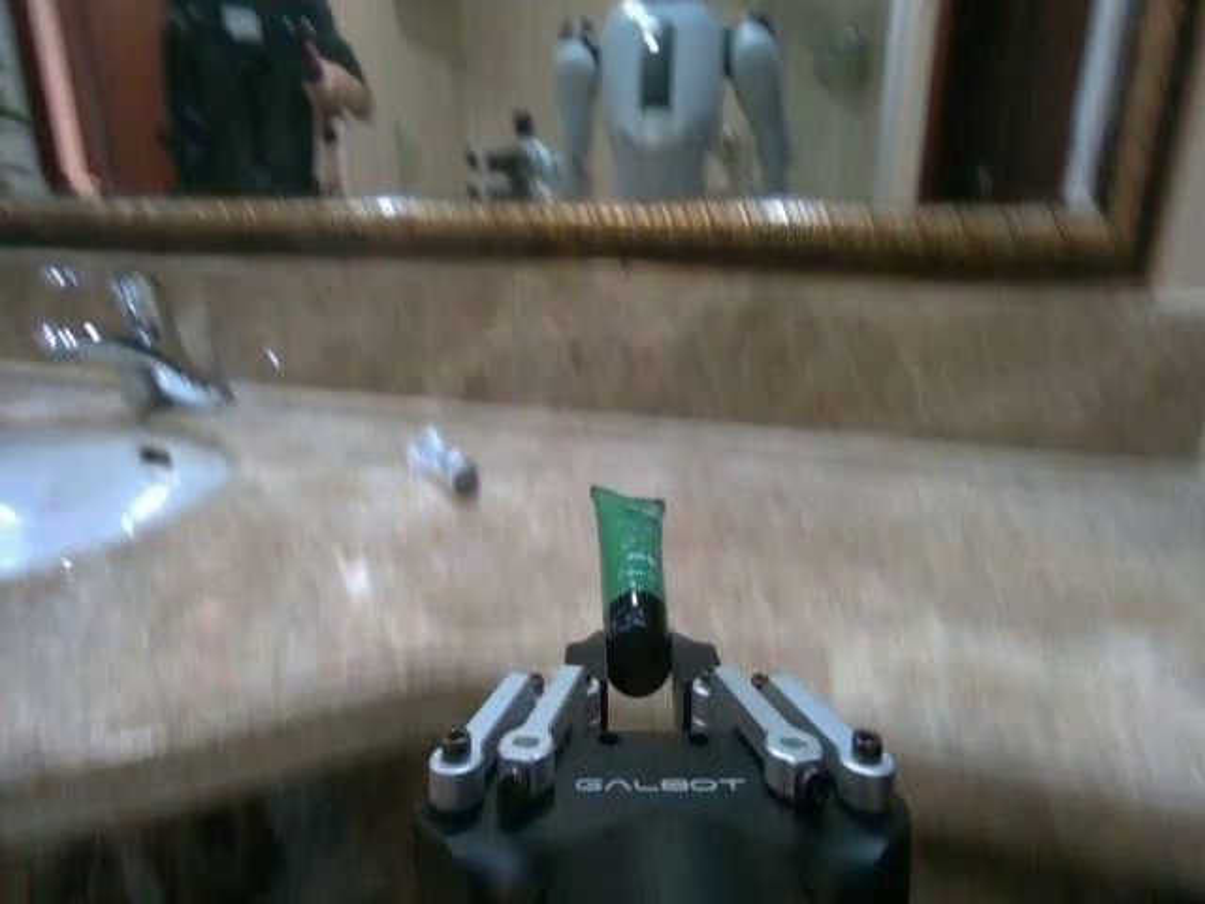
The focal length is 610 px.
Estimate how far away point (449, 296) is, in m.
0.716
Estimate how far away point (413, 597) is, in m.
0.397
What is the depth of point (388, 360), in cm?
75.0
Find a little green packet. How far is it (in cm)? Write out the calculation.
Location: (629, 547)
Opposite edges: (603, 592), (663, 587)
Span in the image = √((663 - 603)² + (592 - 587)²) = 60 px
Actual span ≈ 2.2 cm
Distance = focal length × actual span / span in the image = 610 × 2.2 / 60 = 22.4 cm
